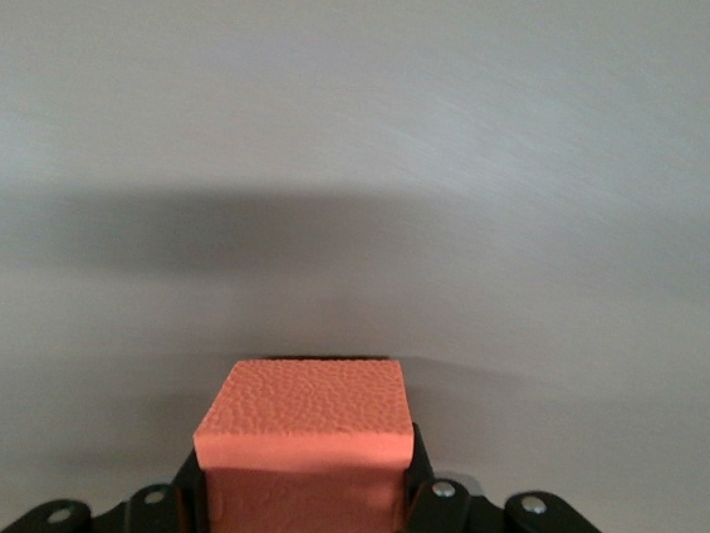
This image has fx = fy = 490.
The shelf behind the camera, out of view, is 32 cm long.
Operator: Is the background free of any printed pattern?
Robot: Yes, the background has no printed pattern.
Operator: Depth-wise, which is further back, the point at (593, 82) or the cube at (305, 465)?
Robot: The point at (593, 82)
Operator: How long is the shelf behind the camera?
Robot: The shelf is 32 cm long.
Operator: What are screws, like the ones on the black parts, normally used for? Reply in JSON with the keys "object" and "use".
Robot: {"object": "screw", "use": "fastening parts together"}
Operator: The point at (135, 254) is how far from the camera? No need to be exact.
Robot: 17 cm
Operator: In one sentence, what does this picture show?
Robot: An orange block with a textured face sits between black gripper parts, in front of a plain, slightly shiny grey surface.
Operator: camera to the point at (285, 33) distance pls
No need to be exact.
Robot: 16 cm
